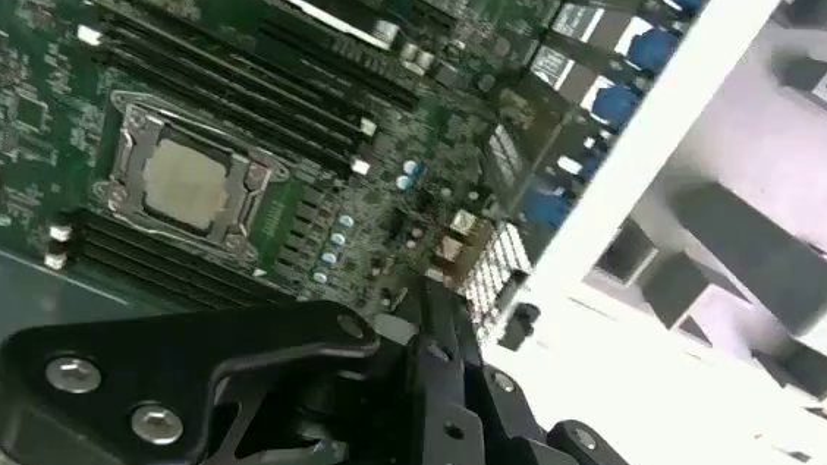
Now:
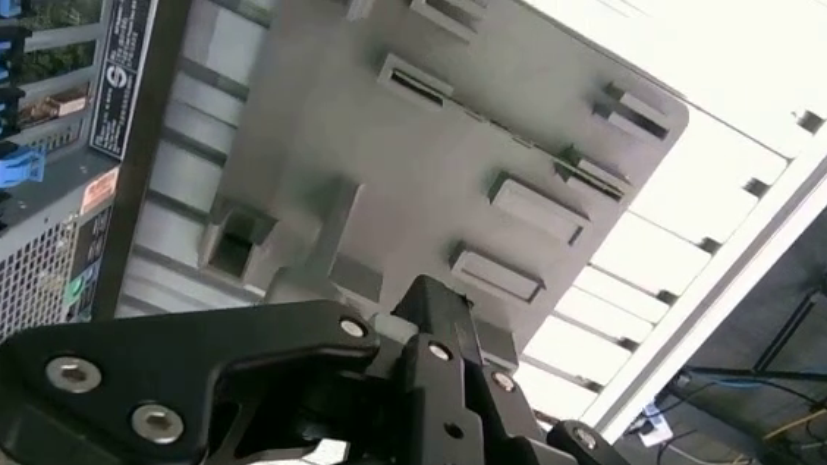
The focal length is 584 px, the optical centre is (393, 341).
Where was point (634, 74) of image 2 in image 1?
out of view
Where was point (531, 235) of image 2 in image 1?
out of view
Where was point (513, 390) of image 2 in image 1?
on the gripper
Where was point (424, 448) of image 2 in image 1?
on the gripper
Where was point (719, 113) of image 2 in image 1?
out of view
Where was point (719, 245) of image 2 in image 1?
out of view
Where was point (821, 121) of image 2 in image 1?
out of view
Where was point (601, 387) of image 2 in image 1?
out of view
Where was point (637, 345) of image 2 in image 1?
out of view
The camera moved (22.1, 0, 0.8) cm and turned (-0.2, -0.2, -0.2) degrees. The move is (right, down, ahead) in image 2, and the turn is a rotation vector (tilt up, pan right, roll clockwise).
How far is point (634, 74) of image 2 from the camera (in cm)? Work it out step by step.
Match in image 1: out of view, so can't triangulate
Estimated depth ≈ 29.7 cm
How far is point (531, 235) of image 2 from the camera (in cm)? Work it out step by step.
Match in image 1: out of view, so can't triangulate
Estimated depth ≈ 34.2 cm
